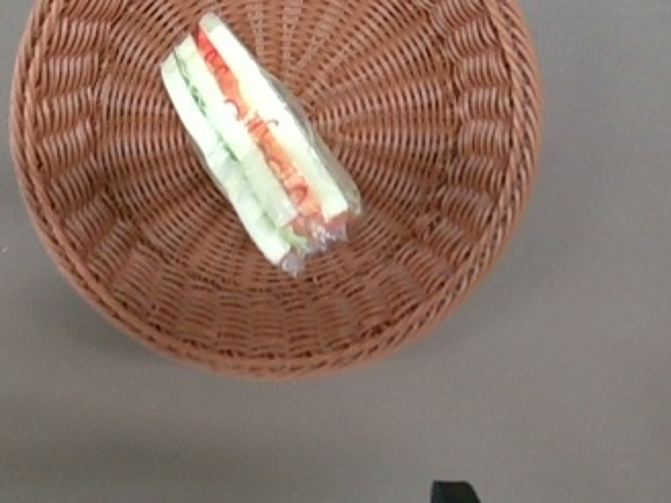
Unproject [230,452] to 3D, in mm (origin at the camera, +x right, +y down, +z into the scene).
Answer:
(-75, 141, 555)

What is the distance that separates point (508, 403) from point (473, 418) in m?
0.026

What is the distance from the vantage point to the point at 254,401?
546 mm

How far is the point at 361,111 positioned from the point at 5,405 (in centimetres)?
31.5

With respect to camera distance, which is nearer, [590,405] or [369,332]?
[369,332]

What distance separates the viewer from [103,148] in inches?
18.68

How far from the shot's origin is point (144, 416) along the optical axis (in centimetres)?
54.3

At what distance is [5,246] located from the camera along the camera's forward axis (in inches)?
19.67

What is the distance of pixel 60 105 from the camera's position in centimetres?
44.1

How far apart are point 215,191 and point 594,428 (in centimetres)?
31.1

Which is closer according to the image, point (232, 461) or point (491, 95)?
point (491, 95)

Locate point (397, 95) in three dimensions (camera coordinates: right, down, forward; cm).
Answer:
(3.6, -9.3, 47.3)

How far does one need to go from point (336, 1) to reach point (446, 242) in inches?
6.13

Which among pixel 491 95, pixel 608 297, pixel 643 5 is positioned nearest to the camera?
pixel 491 95

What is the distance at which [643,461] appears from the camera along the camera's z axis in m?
0.581

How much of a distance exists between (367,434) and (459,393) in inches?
2.74

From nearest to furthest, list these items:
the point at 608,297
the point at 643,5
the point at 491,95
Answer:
the point at 491,95
the point at 643,5
the point at 608,297

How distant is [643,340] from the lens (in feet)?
1.816

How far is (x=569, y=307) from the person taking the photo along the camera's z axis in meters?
0.542

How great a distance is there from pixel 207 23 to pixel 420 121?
140 millimetres

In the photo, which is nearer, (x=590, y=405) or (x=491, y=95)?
(x=491, y=95)

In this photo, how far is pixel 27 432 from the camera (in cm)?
54.0

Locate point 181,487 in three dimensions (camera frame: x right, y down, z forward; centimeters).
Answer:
(-11.1, 16.8, 56.1)
